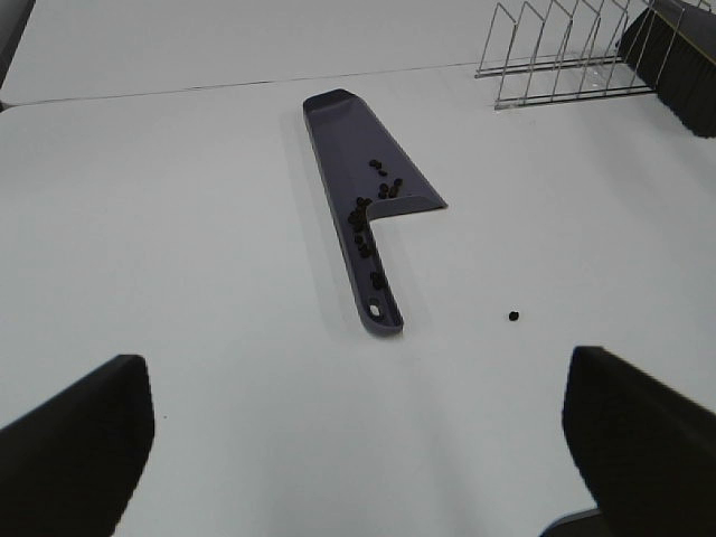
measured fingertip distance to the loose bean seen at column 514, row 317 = 13.5 inches
